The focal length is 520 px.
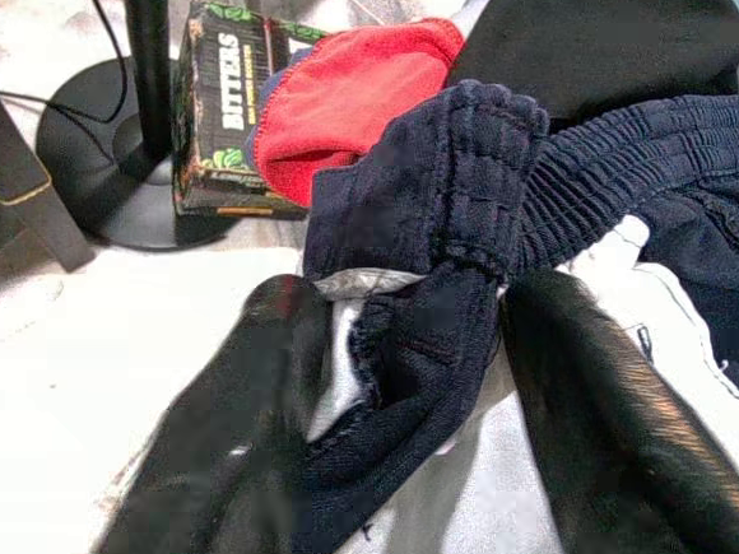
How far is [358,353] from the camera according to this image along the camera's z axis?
0.314 ft

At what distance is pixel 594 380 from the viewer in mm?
66

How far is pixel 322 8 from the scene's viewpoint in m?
0.90

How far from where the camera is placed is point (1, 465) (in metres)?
0.60

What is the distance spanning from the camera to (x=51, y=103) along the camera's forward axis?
2.248ft

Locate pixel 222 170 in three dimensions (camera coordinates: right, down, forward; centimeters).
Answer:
(-16.9, -12.3, 59.8)

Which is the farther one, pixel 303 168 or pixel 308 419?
pixel 303 168

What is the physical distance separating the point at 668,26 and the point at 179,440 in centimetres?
22.1

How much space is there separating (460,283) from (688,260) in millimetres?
82

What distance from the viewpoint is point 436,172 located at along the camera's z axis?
0.315 feet

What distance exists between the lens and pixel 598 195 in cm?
12.9

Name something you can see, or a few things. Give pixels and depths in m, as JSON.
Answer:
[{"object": "navy waistband", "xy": [456, 178], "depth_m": 0.095}, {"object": "red cloth", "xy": [349, 89], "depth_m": 0.189}, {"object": "small box", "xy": [222, 77], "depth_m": 0.626}]

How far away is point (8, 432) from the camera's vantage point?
2.003 ft

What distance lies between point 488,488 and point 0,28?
0.91 meters

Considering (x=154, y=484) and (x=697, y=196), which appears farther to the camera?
(x=697, y=196)

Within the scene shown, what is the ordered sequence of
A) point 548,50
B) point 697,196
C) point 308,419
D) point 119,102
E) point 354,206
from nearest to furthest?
point 308,419, point 354,206, point 697,196, point 548,50, point 119,102

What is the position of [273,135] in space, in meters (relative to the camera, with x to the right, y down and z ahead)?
(-0.035, -0.051, 0.186)

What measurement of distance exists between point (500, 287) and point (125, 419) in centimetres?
66.7
